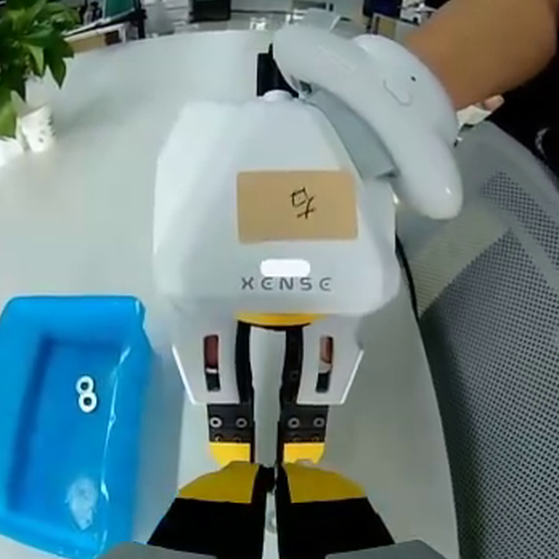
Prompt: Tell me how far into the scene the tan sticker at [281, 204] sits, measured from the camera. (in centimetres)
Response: 6.9 cm.

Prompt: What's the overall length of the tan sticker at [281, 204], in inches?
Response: 1.0 in.

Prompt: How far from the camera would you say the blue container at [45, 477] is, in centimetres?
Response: 18.0 cm.

